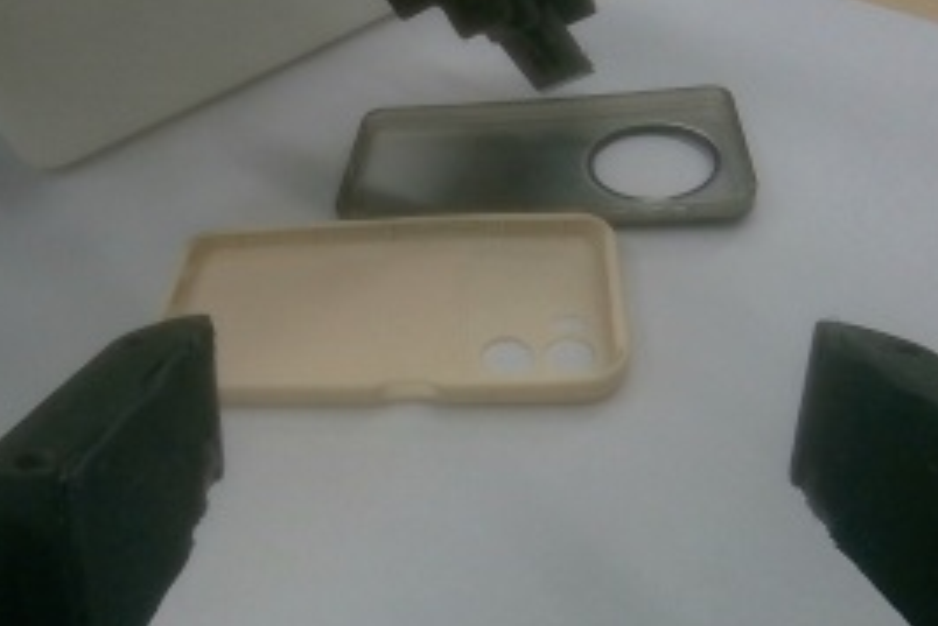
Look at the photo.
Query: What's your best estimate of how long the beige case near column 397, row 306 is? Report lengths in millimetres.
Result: 168
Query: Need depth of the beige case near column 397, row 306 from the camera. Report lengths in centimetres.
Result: 27.7
